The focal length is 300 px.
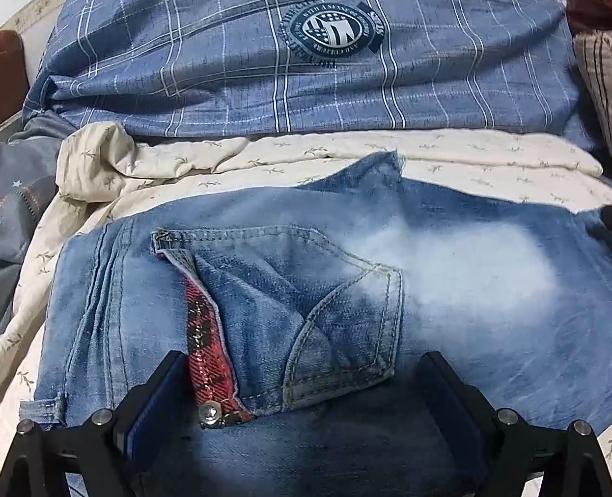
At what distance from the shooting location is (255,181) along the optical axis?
1.012ft

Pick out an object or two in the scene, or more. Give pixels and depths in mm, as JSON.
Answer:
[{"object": "back pocket", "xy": [304, 317], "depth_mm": 127}]

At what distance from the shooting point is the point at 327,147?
0.345 meters

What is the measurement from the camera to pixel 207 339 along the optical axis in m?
0.110

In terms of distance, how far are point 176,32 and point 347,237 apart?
0.449 metres

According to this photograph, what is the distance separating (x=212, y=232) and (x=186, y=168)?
0.210m

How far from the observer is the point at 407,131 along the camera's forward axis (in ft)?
1.247

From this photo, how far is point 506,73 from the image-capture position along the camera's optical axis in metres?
0.375

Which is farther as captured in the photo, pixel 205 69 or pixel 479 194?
pixel 205 69

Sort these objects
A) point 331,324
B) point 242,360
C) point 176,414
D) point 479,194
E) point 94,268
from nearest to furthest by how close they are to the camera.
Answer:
point 176,414 < point 242,360 < point 331,324 < point 94,268 < point 479,194

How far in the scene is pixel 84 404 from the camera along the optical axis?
0.088 meters

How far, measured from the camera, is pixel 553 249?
0.577ft

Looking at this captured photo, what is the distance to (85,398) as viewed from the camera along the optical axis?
9.0 centimetres

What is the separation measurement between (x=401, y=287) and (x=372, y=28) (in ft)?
1.361

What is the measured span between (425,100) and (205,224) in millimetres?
378

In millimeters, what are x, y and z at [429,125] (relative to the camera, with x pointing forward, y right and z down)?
(381, 175, -178)

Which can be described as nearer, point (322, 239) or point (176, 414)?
point (176, 414)

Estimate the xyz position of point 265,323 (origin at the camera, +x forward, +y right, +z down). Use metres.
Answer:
(0.119, -0.016, 0.030)
